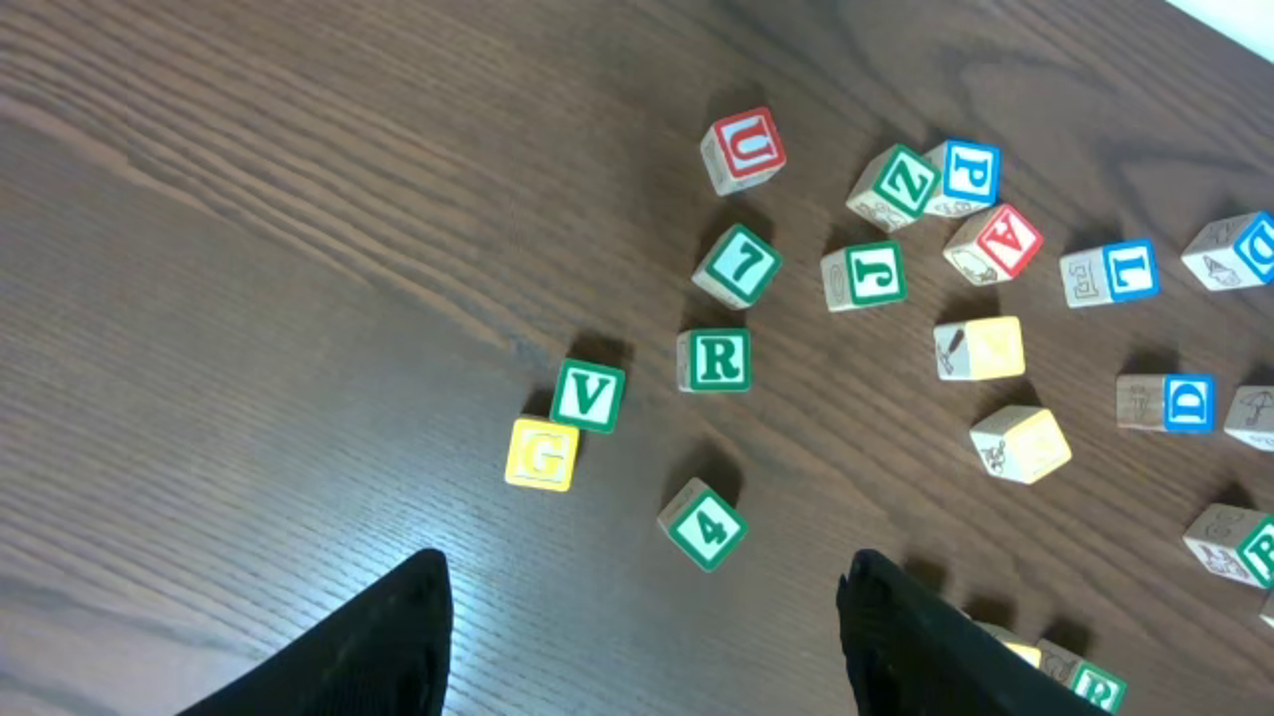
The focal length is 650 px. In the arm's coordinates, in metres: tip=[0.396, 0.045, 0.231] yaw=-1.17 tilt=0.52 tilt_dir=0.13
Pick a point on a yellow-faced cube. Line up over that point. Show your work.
Yellow-faced cube: pixel (546, 440)
Spot straight below the gripper: (571, 451)
Gap right in the image ≈ -0.011 m
Gap up in the image ≈ 0.005 m
Image right, in the arm's axes = (cos(yaw), sin(yaw)) = (cos(-1.17), sin(-1.17)) = (0.390, -0.921)
Image up, in the arm's axes = (-sin(yaw), cos(yaw)) = (0.921, 0.390)
Move = gap right * image right + gap up * image up = -0.011 * (0.390, -0.921) + 0.005 * (0.921, 0.390) = (0.000, 0.012) m
New position = tip + move = (0.396, 0.045) + (0.000, 0.012) = (0.396, 0.057) m
Distance to move = sqrt(0.000^2 + 0.012^2) = 0.012 m
Lined up before moving (within 0.02 m)? 0.012 < 0.02, so yes
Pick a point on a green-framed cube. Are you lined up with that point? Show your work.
Green-framed cube: pixel (590, 384)
Spot straight below the gripper: (571, 451)
Gap right in the image ≈ 0.009 m
Gap up in the image ≈ 0.031 m
Image right, in the arm's axes = (cos(yaw), sin(yaw)) = (cos(-1.17), sin(-1.17)) = (0.390, -0.921)
Image up, in the arm's axes = (-sin(yaw), cos(yaw)) = (0.921, 0.390)
Move = gap right * image right + gap up * image up = 0.009 * (0.390, -0.921) + 0.031 * (0.921, 0.390) = (0.032, 0.004) m
New position = tip + move = (0.396, 0.045) + (0.032, 0.004) = (0.428, 0.049) m
Distance to move = sqrt(0.032^2 + 0.004^2) = 0.032 m
Lined up (within 0.02 m)? 0.032 >= 0.02, so no
